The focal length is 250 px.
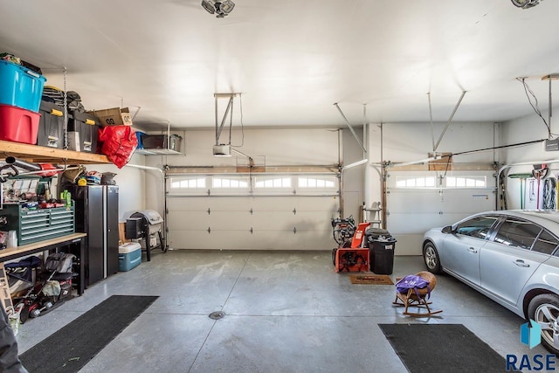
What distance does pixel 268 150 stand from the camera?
648 centimetres

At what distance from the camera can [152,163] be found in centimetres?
669

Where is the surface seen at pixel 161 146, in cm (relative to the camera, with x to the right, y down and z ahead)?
(-268, -91, 562)

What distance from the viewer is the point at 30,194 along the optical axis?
3.62 meters

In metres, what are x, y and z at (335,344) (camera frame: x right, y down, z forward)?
(0.59, 1.66, 2.61)

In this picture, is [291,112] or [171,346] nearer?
[171,346]

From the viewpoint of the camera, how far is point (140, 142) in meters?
5.57

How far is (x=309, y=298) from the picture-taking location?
12.2 feet

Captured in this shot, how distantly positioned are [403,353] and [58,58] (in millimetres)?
4798

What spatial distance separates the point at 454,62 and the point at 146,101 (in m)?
4.52

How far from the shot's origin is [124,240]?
5641 millimetres

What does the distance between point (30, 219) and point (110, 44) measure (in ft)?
8.46

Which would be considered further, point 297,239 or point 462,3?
point 297,239

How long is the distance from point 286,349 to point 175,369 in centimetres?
106

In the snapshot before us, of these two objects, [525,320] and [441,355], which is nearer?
[441,355]

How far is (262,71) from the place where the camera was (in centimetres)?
307

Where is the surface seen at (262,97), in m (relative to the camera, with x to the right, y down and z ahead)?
(-0.28, -1.45, 4.05)

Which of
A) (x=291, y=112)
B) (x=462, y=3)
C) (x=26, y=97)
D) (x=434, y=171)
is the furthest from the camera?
(x=434, y=171)

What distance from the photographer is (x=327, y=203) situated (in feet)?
21.0

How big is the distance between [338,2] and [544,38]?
7.12 feet

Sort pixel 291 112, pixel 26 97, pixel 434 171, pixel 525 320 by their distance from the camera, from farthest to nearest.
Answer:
1. pixel 434 171
2. pixel 291 112
3. pixel 525 320
4. pixel 26 97

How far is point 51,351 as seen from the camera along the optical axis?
252 cm

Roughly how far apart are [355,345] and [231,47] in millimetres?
3337
